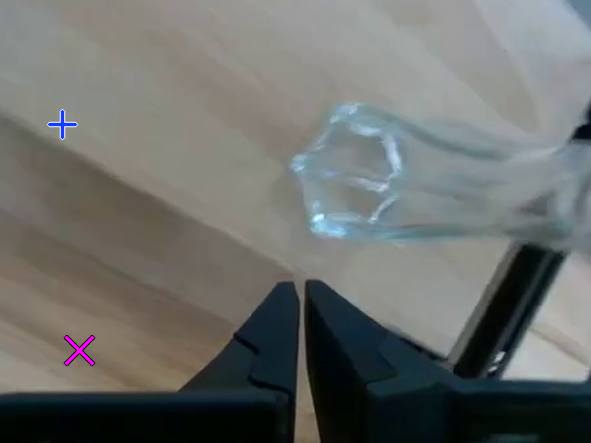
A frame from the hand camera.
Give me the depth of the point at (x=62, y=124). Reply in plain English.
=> Looks like 15.9cm.
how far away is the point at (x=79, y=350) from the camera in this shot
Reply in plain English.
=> Close to 21.1cm.
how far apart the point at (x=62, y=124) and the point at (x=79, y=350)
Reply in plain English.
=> They're about 11.7cm apart.
